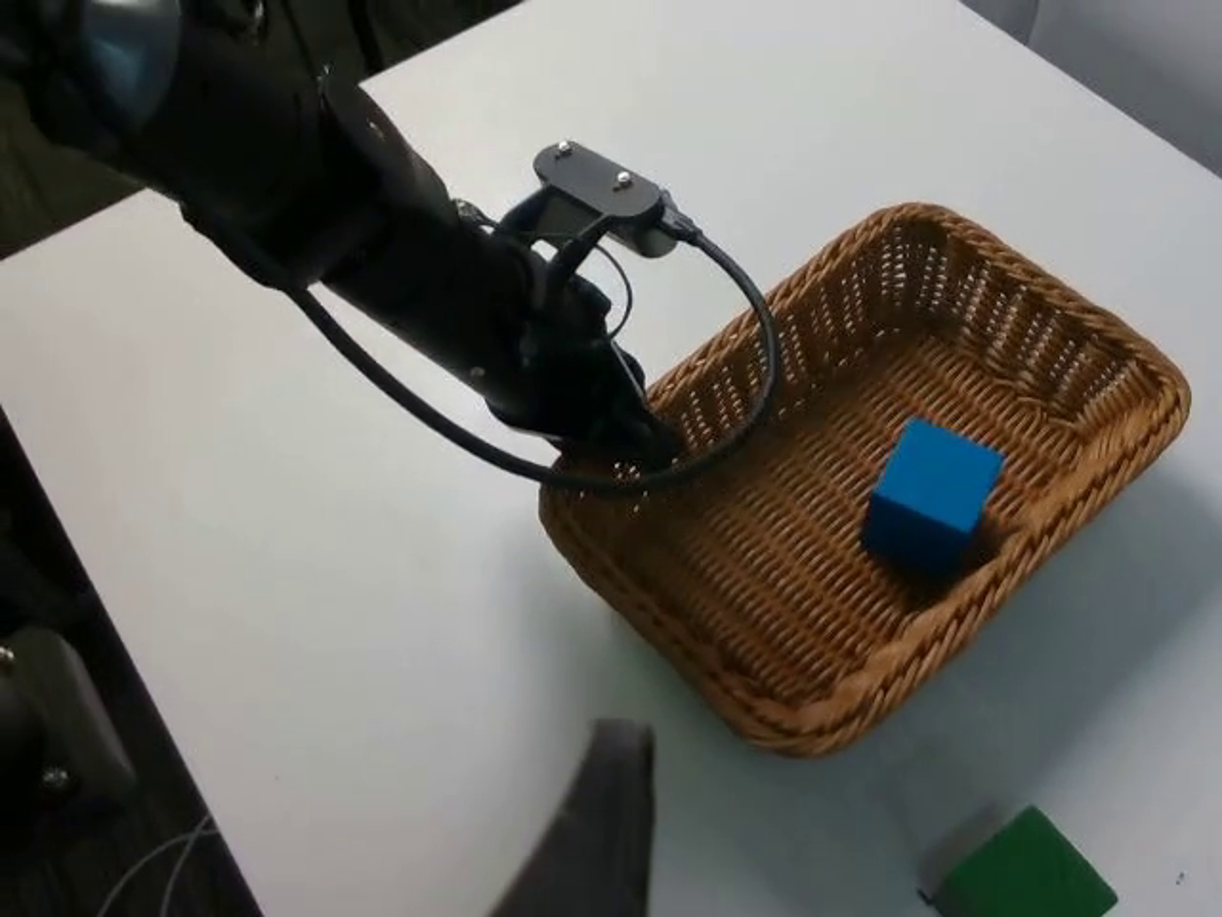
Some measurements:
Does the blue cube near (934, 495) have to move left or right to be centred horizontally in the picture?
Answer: left
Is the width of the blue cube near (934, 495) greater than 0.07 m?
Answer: no
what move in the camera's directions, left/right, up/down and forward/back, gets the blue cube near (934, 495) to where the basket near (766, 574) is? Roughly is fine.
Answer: 0.07 m left, 0.04 m down and 0.05 m forward
